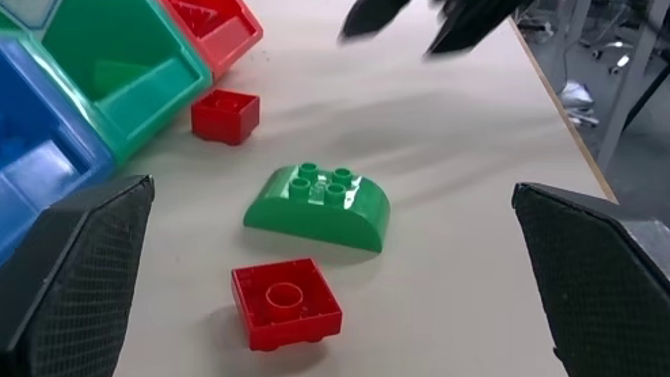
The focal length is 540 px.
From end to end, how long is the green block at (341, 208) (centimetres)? 5.9 cm
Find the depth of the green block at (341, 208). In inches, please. 9.2 in
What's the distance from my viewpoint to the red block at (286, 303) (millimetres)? 195 mm
